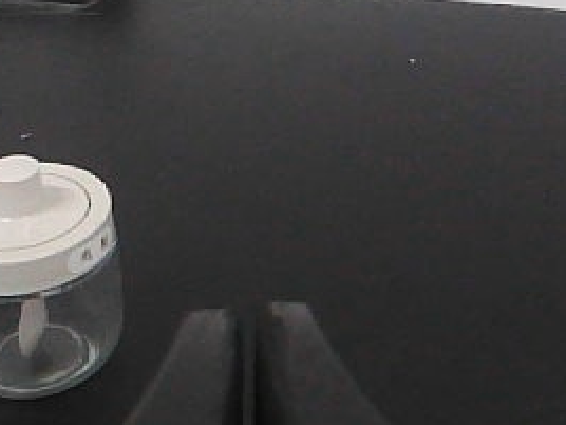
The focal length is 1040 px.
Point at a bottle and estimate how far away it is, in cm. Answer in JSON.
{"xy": [20, 235], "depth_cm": 43.6}
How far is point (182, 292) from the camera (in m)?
0.533
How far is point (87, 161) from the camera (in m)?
0.653
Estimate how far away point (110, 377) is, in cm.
48.1
